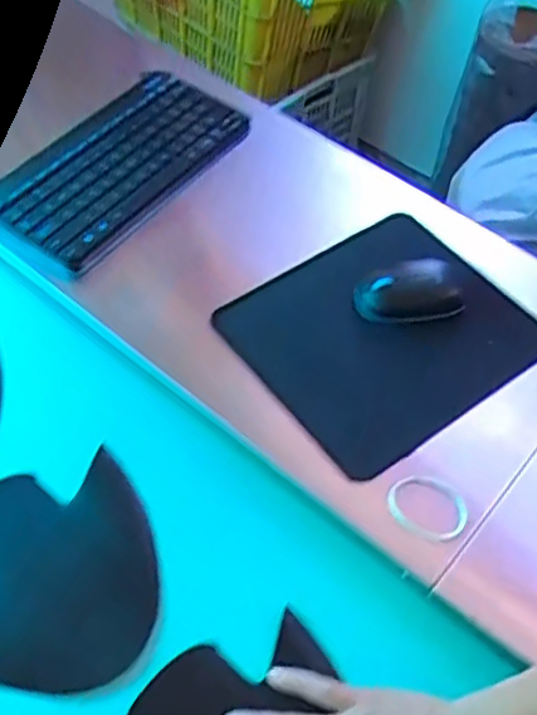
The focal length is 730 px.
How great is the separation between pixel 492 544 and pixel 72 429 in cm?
40.0

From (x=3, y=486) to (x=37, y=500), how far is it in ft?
0.12

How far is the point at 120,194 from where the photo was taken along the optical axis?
73.3 centimetres

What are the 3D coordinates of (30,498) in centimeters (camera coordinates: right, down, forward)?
(-19.3, 11.4, 58.2)

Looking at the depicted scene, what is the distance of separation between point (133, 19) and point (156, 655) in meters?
1.81

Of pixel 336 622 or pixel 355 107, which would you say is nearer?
pixel 336 622

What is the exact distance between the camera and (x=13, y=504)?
0.58 metres

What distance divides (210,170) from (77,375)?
0.910 ft

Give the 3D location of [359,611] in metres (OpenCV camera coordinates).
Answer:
(0.067, 0.187, 0.527)

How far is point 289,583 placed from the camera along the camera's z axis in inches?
21.31

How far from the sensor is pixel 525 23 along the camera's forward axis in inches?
59.67

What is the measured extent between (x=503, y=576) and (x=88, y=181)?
561mm

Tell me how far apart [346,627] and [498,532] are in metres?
0.22

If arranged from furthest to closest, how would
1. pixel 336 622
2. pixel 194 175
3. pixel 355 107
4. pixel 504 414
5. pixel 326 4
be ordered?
pixel 355 107 → pixel 326 4 → pixel 194 175 → pixel 504 414 → pixel 336 622

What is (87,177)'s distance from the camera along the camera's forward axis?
738 millimetres

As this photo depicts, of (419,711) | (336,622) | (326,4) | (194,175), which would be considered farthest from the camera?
(326,4)

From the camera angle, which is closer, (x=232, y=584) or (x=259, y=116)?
(x=232, y=584)

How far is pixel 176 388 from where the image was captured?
0.62 m

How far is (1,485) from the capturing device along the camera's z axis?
0.60m

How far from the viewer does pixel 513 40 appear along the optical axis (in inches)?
58.83

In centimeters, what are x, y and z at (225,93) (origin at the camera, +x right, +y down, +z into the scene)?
(-5.0, -30.4, 85.0)

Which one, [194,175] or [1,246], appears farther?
[194,175]

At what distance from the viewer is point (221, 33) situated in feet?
5.62
